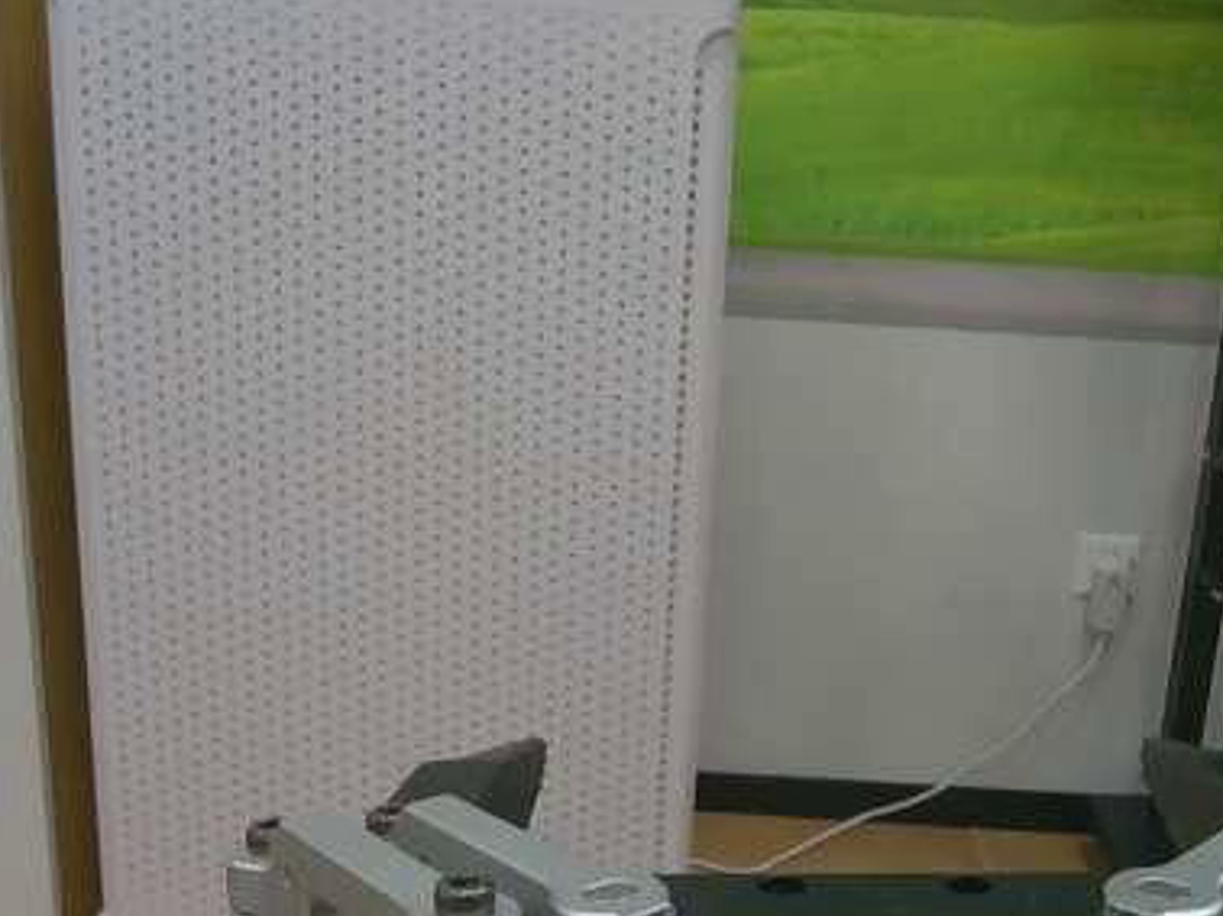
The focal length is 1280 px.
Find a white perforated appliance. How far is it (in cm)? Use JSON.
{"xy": [393, 163], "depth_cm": 104.2}
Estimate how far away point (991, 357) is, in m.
1.621
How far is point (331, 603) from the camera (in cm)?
113.5
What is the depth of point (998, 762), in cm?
176.0
